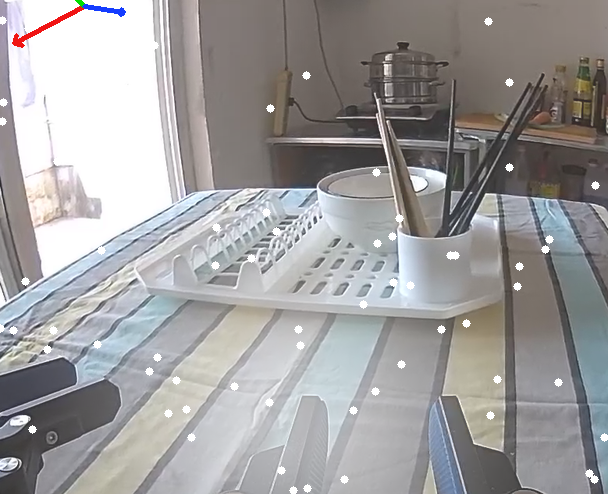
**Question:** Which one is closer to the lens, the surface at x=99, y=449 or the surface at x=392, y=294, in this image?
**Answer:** the surface at x=99, y=449

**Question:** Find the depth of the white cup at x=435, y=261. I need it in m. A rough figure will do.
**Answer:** approximately 0.39 m

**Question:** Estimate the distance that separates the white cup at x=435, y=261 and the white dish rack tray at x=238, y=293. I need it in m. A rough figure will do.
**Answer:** approximately 0.19 m

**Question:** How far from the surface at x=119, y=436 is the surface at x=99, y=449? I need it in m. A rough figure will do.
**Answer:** approximately 0.02 m

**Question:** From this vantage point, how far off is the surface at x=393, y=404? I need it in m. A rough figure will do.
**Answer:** approximately 0.30 m

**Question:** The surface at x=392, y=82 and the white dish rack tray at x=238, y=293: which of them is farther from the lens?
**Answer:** the surface at x=392, y=82

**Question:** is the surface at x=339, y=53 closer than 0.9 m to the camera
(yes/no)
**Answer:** no

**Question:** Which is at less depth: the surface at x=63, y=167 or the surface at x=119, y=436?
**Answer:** the surface at x=119, y=436

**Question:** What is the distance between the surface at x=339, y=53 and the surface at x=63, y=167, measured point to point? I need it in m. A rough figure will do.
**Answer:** approximately 2.44 m

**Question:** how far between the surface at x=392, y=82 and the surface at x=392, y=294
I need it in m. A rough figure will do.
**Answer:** approximately 1.26 m

